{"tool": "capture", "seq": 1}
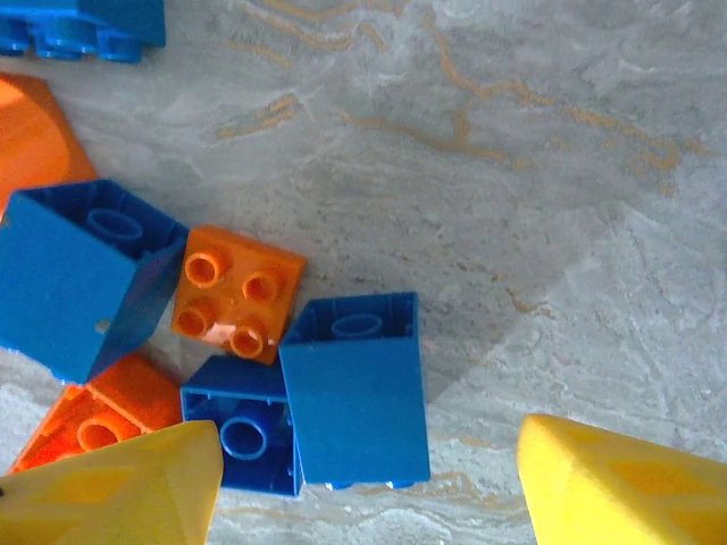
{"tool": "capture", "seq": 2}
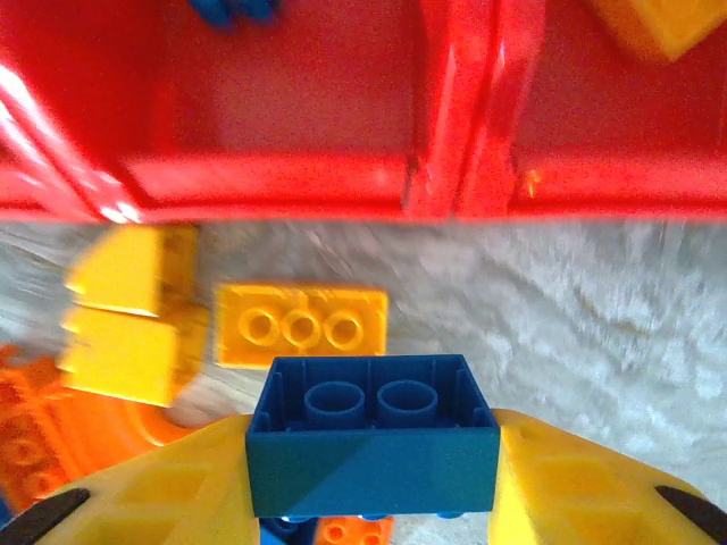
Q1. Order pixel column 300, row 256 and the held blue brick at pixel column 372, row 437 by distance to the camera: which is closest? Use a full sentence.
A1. Between pixel column 300, row 256 and the held blue brick at pixel column 372, row 437, the one more in the foreground is the held blue brick at pixel column 372, row 437.

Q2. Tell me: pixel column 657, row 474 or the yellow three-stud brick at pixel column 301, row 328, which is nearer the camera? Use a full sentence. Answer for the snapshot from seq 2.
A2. Between pixel column 657, row 474 and the yellow three-stud brick at pixel column 301, row 328, the lens is nearest to pixel column 657, row 474.

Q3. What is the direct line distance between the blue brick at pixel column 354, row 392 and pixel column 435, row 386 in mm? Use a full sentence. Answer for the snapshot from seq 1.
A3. A string stretched from the blue brick at pixel column 354, row 392 to pixel column 435, row 386 would measure 40 millimetres.

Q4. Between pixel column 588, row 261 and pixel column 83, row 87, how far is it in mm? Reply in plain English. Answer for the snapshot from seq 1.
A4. Straight-line distance, pixel column 83, row 87 to pixel column 588, row 261: 145 millimetres.

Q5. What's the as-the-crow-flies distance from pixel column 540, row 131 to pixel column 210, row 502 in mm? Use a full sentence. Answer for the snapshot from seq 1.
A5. The straight-line distance between pixel column 540, row 131 and pixel column 210, row 502 is 114 millimetres.

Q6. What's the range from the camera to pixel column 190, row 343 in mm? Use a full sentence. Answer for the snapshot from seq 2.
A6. The photo places pixel column 190, row 343 at a depth of 176 millimetres.

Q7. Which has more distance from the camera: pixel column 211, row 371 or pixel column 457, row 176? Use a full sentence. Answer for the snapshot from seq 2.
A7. Seen from the camera, of pixel column 457, row 176 and pixel column 211, row 371 the further one is pixel column 211, row 371.

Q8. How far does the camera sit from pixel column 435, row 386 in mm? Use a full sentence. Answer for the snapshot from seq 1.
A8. From the lens, pixel column 435, row 386 is about 134 millimetres away.

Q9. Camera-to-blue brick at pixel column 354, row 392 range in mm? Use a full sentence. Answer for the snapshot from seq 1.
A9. The blue brick at pixel column 354, row 392 sits 102 millimetres from the camera.

